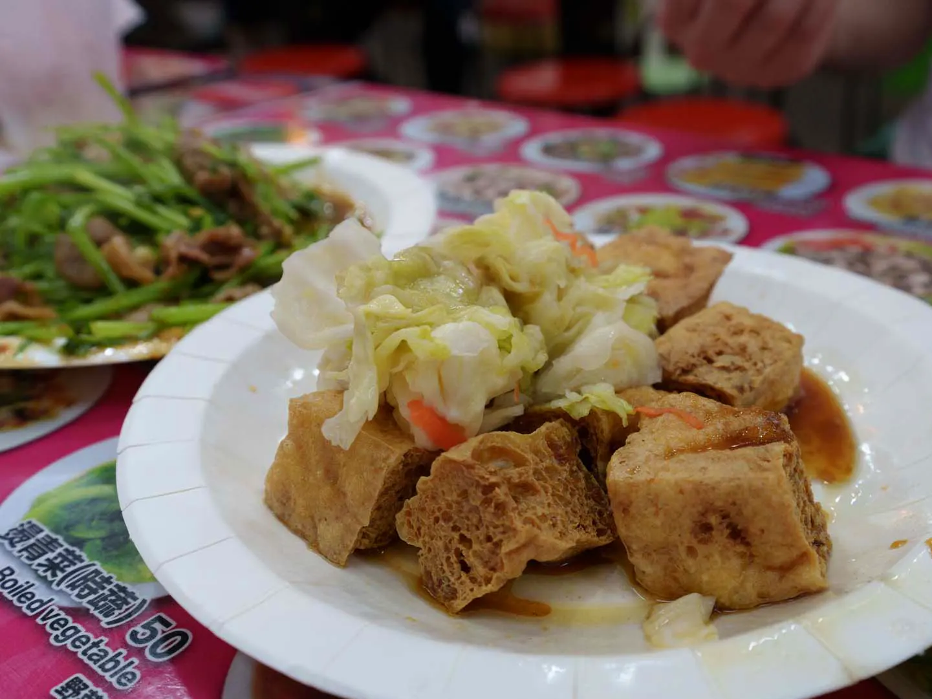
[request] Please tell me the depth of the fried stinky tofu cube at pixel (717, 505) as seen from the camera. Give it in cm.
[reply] around 25.5 cm
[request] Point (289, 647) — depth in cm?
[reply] around 23.6 cm
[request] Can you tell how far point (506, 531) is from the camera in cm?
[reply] around 26.2 cm
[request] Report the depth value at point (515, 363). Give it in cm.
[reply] around 28.5 cm
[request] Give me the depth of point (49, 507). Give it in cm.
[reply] around 30.4 cm
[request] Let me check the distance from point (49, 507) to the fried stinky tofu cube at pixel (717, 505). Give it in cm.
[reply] around 17.8 cm
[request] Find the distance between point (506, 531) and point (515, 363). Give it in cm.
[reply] around 4.6 cm
